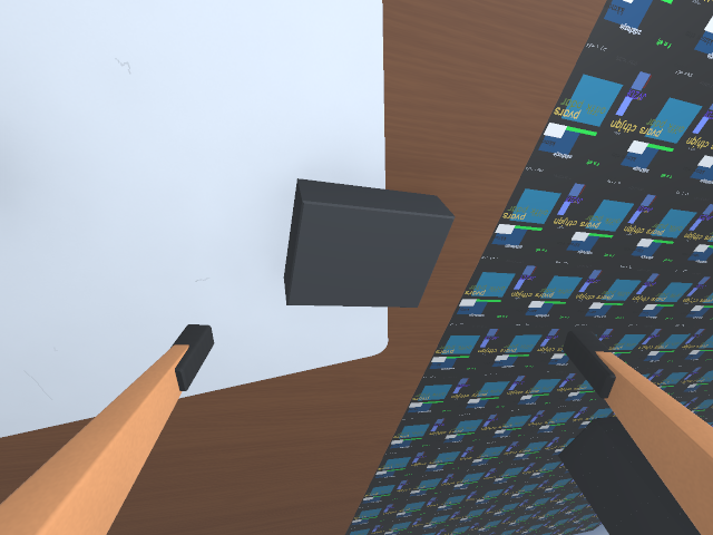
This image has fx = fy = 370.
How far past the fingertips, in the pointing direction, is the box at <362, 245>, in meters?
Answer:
0.065m
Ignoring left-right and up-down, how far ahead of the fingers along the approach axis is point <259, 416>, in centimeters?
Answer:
10.5cm
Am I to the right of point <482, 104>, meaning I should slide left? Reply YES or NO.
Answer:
NO
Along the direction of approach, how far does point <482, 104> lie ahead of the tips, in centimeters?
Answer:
9.1cm
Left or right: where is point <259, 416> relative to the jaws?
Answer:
Left
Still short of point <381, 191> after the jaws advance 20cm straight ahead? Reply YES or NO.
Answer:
NO
